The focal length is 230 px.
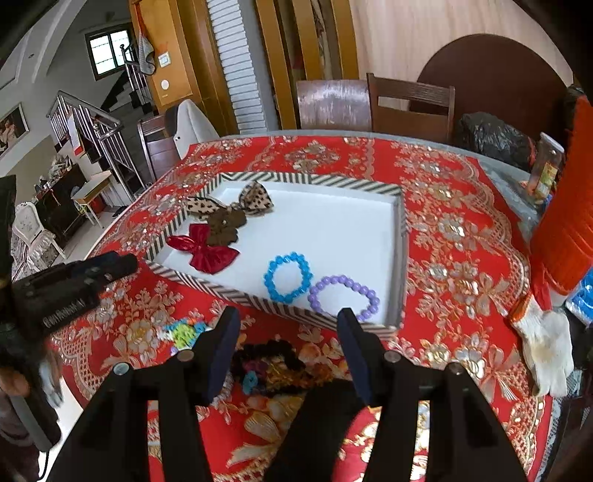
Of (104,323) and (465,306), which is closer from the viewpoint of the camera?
(465,306)

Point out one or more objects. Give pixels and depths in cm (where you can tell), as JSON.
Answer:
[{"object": "brown scrunchie", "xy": [224, 225], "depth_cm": 31.8}, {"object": "leopard bow", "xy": [255, 197], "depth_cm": 33.4}, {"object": "red bow", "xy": [206, 250], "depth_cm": 29.4}, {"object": "white glove", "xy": [548, 344]}, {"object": "purple bead bracelet", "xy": [344, 294]}, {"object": "orange container", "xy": [567, 237]}]

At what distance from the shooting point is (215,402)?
178 mm

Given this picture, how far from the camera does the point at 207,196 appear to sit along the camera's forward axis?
0.388 m

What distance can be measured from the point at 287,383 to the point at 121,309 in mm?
272

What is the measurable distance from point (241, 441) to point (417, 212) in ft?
1.238

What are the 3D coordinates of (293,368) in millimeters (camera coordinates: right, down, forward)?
(6, 105, 189)

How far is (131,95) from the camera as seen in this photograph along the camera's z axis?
240.6cm

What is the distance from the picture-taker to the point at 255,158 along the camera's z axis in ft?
1.723

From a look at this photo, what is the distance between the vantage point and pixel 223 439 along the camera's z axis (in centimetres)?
15.1

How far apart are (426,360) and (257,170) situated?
462 millimetres

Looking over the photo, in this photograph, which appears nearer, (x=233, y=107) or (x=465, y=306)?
(x=465, y=306)

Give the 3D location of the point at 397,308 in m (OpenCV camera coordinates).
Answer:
(0.107, 0.052, 0.195)

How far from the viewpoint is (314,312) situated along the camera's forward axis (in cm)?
19.3

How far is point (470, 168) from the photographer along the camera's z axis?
385 millimetres

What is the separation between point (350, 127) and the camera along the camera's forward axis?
900mm

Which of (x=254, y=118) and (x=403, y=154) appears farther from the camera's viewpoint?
(x=254, y=118)

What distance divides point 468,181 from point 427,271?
0.307 metres
